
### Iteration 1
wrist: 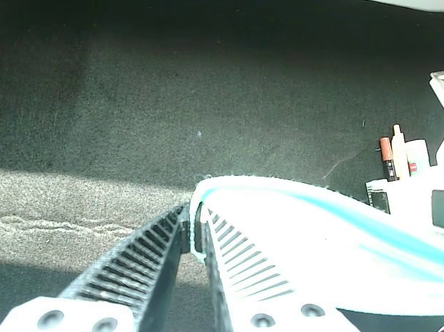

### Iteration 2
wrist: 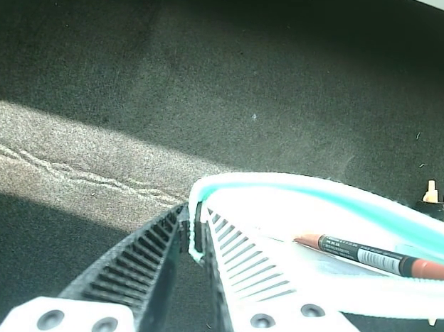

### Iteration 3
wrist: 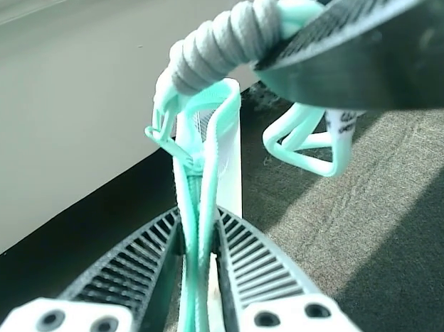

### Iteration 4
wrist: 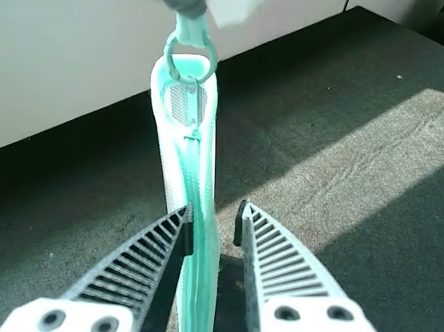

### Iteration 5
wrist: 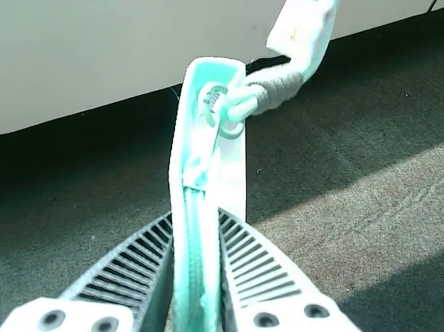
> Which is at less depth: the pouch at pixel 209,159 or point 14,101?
pouch at pixel 209,159
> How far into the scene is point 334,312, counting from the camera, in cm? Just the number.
7.5
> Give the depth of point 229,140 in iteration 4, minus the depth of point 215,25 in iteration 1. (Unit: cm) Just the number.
14.4
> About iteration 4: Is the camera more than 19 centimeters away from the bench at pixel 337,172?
Yes
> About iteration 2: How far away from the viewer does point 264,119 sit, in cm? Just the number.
25.9
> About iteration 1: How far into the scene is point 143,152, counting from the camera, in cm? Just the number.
29.0
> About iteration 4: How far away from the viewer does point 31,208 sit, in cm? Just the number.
38.2
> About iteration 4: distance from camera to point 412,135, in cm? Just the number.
44.4
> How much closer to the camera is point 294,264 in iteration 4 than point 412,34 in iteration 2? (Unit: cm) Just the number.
16.3
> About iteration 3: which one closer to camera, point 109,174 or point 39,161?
point 39,161
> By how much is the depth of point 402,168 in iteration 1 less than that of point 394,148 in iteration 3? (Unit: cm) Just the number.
12.1
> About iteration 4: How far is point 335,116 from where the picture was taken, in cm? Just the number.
47.4
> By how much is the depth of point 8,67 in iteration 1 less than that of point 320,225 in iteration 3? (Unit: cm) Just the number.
5.3
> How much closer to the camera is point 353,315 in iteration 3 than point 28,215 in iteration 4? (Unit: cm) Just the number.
10.3
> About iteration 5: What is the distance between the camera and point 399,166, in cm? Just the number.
38.6
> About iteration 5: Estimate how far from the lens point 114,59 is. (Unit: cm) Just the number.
40.8
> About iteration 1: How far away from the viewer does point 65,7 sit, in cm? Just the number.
30.1
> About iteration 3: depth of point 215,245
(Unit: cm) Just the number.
12.1
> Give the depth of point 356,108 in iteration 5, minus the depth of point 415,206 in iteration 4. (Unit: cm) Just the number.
8.3
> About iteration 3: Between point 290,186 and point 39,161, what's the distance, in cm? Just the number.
31.7
